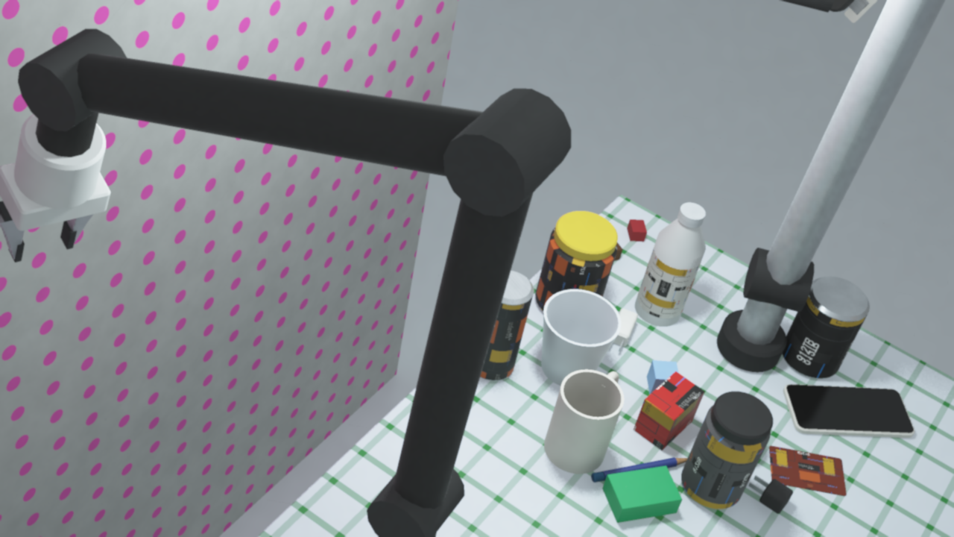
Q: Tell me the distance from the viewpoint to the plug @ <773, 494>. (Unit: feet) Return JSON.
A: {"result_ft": 4.6}
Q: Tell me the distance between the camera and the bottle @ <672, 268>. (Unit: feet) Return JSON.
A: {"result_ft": 5.0}
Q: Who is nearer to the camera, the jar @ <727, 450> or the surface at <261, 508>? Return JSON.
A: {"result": "jar @ <727, 450>"}
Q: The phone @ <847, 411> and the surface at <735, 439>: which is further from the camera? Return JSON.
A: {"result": "phone @ <847, 411>"}
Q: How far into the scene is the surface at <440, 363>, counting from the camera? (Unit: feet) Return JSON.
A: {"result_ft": 3.1}
